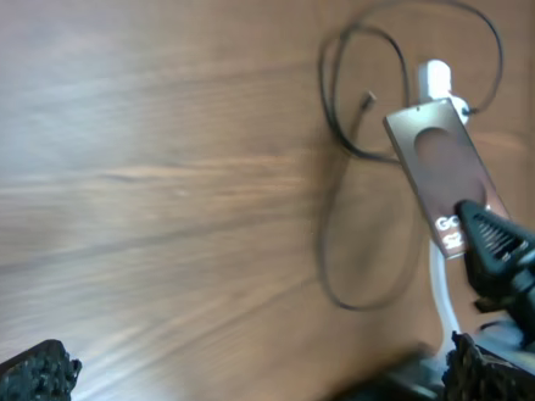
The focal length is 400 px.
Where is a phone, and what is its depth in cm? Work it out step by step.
Position in the image: (439, 157)
Endpoints: (414, 190), (480, 157)
Size in the image = √((480 − 414)² + (190 − 157)²) = 74 px
Physical size ≈ 7.9 cm
Distance = focal length × physical size / size in the image = 400 × 7.9 / 74 = 42.7 cm
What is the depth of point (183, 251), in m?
0.435
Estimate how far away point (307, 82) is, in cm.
51.4
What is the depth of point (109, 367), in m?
0.399
